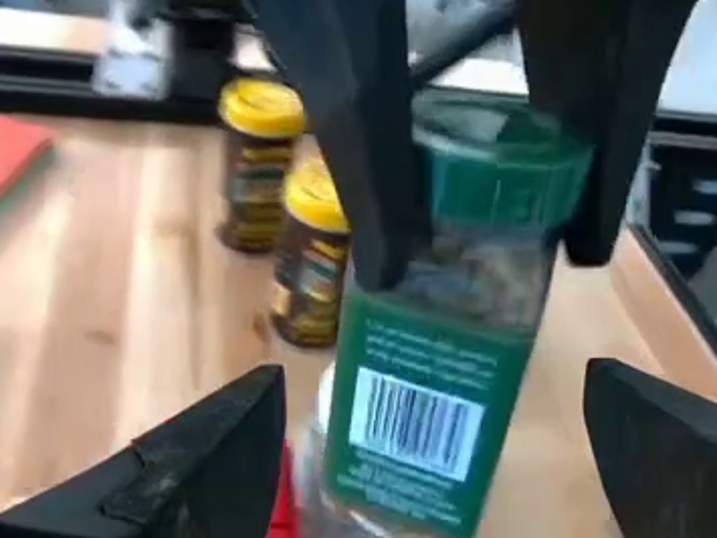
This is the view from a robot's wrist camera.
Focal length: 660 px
Query: Which side of the photo, bottom or top, should a crop start from so that the green-lidded jar at (437, 336) disappears before the green lid at (509, 164)?
Result: bottom
Query: If fog creeps into the image from the top edge, which of the green lid at (509, 164) or the green-lidded jar at (437, 336) is swallowed first?
Result: the green lid
